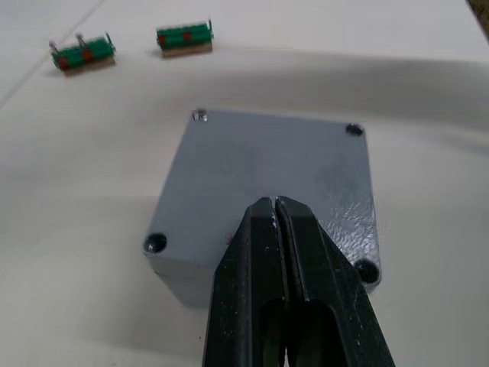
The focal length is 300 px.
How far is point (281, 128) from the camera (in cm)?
12.8
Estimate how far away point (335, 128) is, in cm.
13.0
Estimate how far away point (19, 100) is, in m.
0.23
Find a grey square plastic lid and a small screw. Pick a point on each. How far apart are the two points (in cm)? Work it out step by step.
Grey square plastic lid: at (237, 158), depth ≈ 11.8 cm
Small screw: at (355, 130), depth ≈ 13.1 cm
Offset across the image ≈ 5.3 cm
Depth offset = 13.1 - 11.8 = 1.3 cm
Total distance = sqrt(offset across the image^2 + depth offset^2) = sqrt(5.3^2 + 1.3^2) = 5.5 cm
